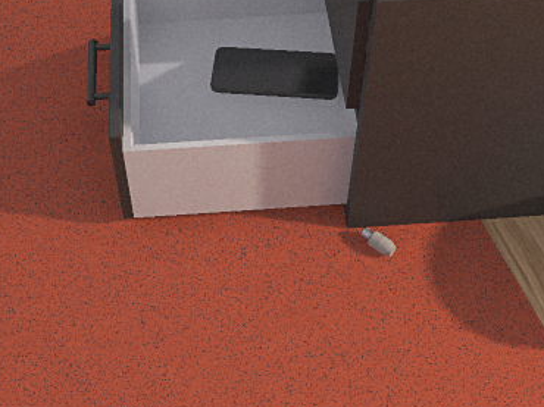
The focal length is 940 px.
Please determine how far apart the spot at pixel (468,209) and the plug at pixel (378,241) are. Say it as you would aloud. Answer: one hundred eleven millimetres
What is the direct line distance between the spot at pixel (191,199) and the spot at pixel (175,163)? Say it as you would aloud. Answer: sixty-six millimetres
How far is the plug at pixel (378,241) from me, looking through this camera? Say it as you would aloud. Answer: one thousand fifty-five millimetres
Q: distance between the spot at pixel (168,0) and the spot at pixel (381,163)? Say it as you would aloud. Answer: four hundred ten millimetres
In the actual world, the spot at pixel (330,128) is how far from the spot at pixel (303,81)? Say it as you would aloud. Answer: seventy-seven millimetres
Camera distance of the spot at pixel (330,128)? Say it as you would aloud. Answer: one thousand one hundred forty-nine millimetres
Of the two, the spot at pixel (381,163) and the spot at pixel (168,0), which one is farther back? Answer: the spot at pixel (168,0)
